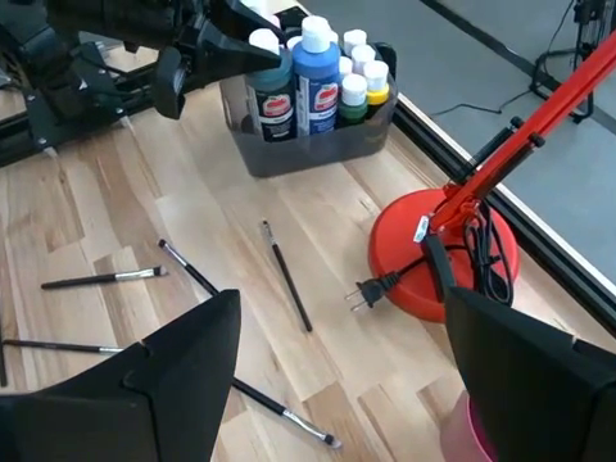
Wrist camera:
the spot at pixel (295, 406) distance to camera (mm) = 365
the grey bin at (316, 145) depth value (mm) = 490
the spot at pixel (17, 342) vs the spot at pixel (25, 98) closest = spot at pixel (17, 342)
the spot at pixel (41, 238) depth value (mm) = 491
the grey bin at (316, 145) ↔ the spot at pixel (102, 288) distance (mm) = 285
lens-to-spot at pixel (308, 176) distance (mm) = 511
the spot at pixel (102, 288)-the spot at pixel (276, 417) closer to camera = spot at pixel (276, 417)
